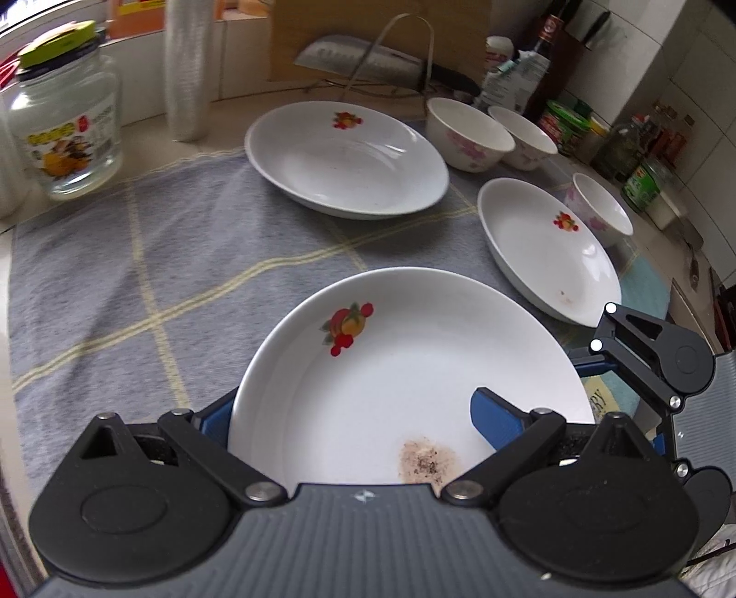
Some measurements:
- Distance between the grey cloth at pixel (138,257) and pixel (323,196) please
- 15.3 cm
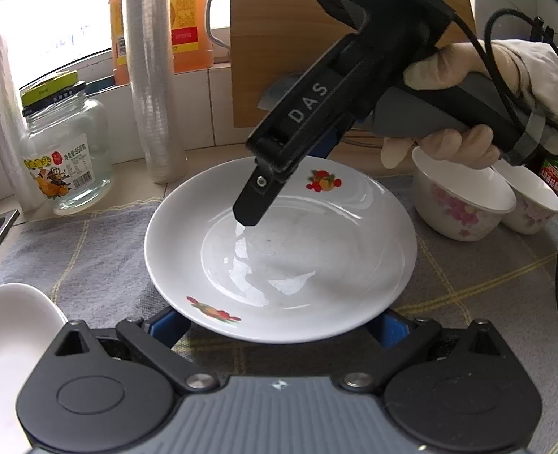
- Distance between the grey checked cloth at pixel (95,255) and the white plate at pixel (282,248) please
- 14.4 cm
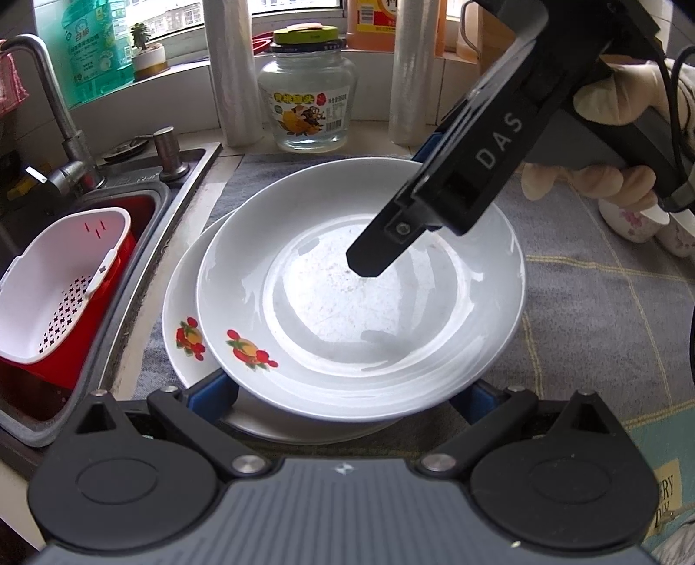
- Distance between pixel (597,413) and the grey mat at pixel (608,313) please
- 17.2 cm
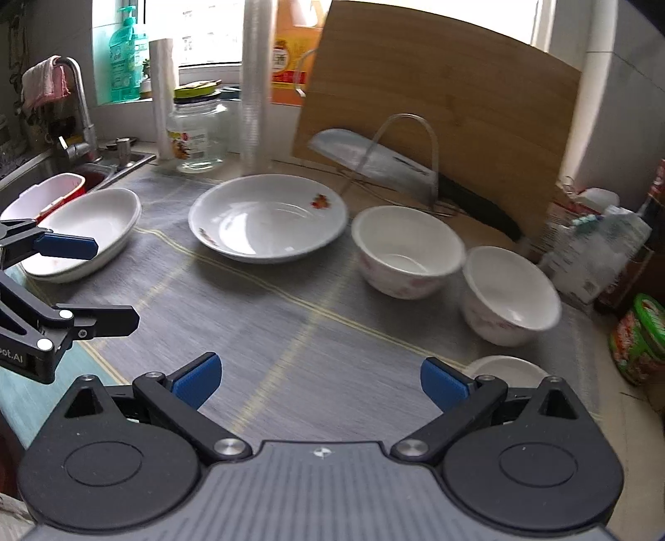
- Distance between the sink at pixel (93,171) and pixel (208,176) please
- 32.8 cm
